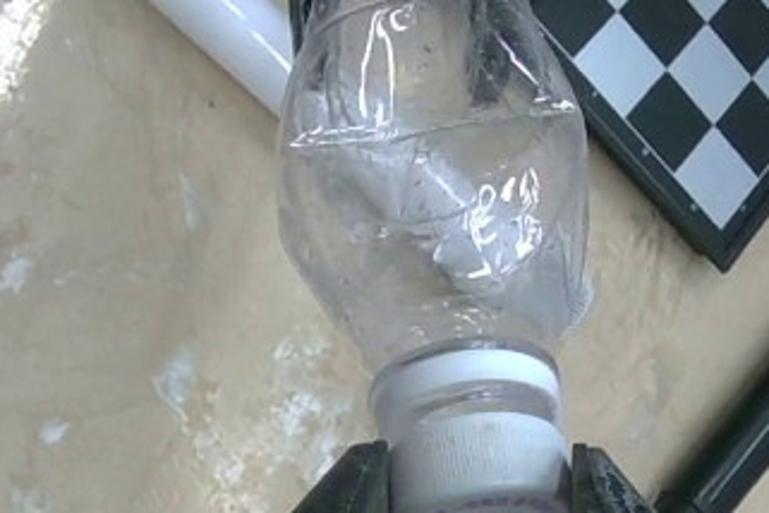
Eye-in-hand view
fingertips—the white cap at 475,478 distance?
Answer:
The white cap at 475,478 is located 14 mm from the end effector's fingertips.
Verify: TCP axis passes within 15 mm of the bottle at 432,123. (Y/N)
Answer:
N.
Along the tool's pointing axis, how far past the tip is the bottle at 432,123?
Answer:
The forward offset of the bottle at 432,123 from the gripper's fingertips along the approach axis is 52 mm.
